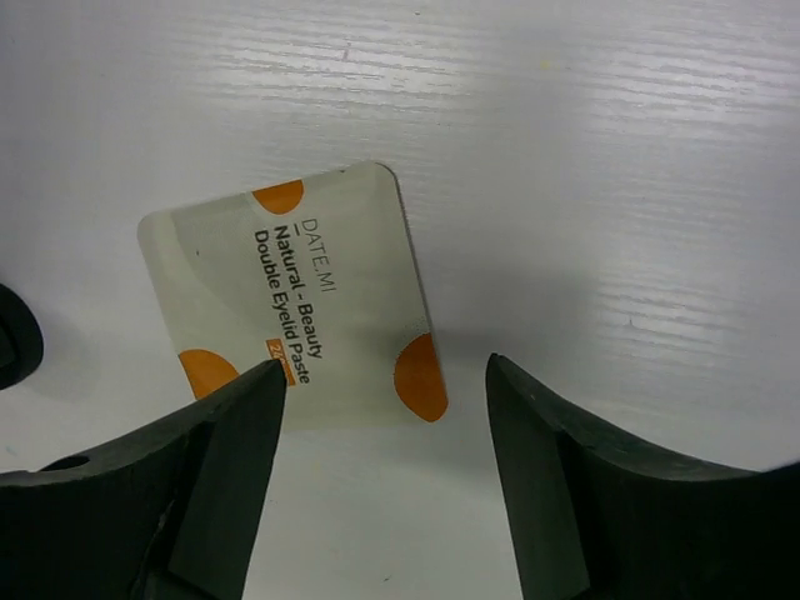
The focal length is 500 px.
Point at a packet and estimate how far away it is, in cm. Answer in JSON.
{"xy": [300, 293], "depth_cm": 18.6}
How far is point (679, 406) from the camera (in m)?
0.166
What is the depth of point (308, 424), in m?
0.206
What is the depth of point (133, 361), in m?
0.218
